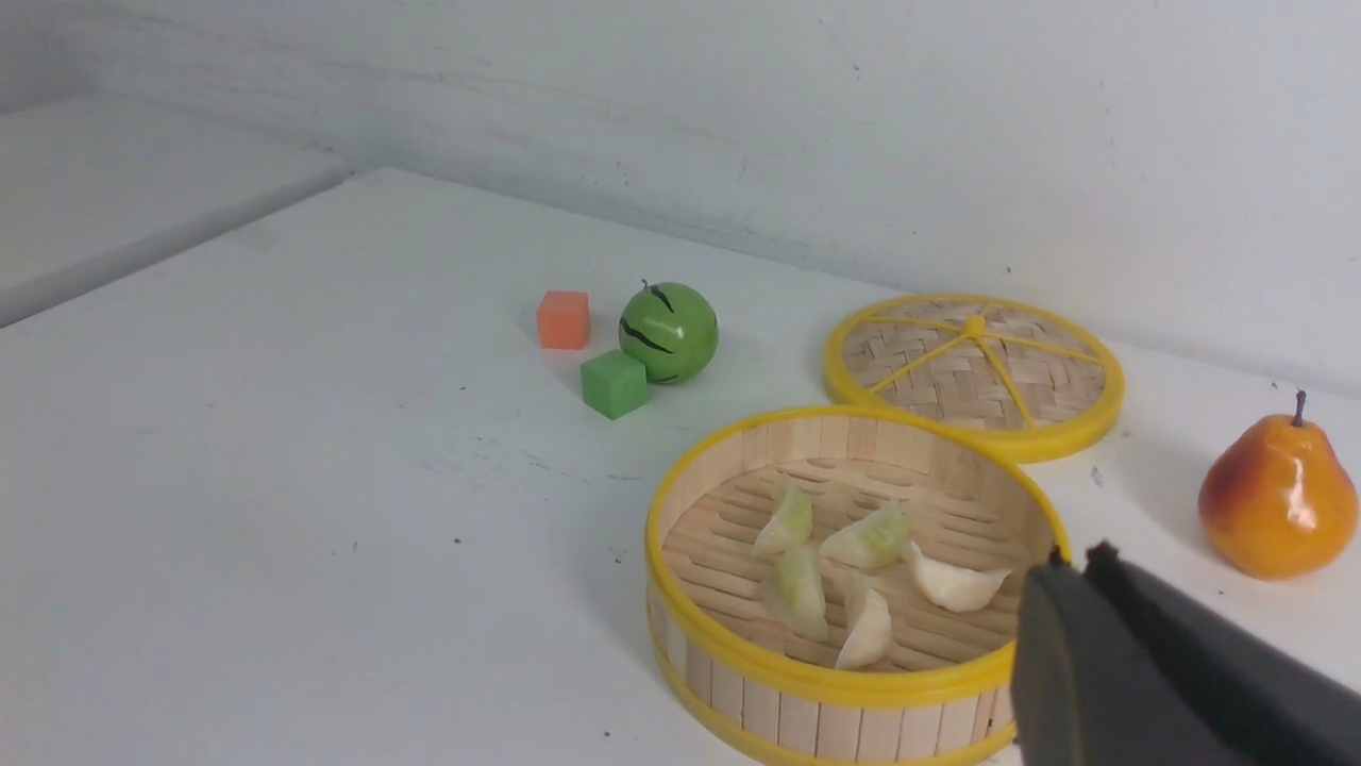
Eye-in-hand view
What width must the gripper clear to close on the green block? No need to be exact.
5 cm

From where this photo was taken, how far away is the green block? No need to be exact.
70 cm

